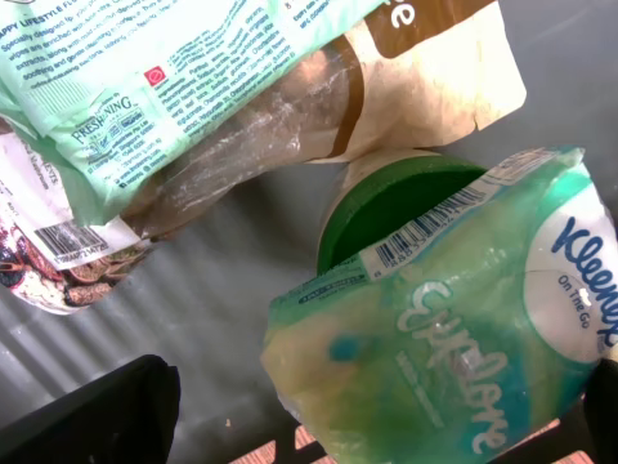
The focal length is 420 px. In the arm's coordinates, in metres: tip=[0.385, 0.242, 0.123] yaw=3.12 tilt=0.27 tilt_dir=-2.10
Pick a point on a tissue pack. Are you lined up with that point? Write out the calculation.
Tissue pack: at (474, 324)
Where the gripper would land: (368, 381)
Offset right in the image ≈ 0.019 m
Offset up in the image ≈ 0.019 m
Image right, in the arm's axes = (cos(yaw), sin(yaw)) = (cos(3.12), sin(3.12)) = (-1.000, 0.022)
Image up, in the arm's axes = (-sin(yaw), cos(yaw)) = (-0.022, -1.000)
Move = offset right * image right + offset up * image up = 0.019 * (-1.000, 0.022) + 0.019 * (-0.022, -1.000) = (-0.019, -0.019) m
Goal = tip + move = (0.385, 0.242) + (-0.019, -0.019) = (0.366, 0.223) m
Distance to move = sqrt((-0.019)^2 + (-0.019)^2) = 0.027 m
Lined up (within 0.02 m)? 0.027 >= 0.02, so no
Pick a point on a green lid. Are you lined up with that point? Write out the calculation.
Green lid: at (371, 208)
Where the gripper would land: (368, 381)
Offset right in the image ≈ 0.002 m
Offset up in the image ≈ 0.037 m
Image right, in the arm's axes = (cos(yaw), sin(yaw)) = (cos(3.12), sin(3.12)) = (-1.000, 0.022)
Image up, in the arm's axes = (-sin(yaw), cos(yaw)) = (-0.022, -1.000)
Move = offset right * image right + offset up * image up = 0.002 * (-1.000, 0.022) + 0.037 * (-0.022, -1.000) = (-0.003, -0.037) m
Goal = tip + move = (0.385, 0.242) + (-0.003, -0.037) = (0.382, 0.205) m
Distance to move = sqrt((-0.003)^2 + (-0.037)^2) = 0.037 m
Lined up (within 0.02 m)? 0.037 >= 0.02, so no
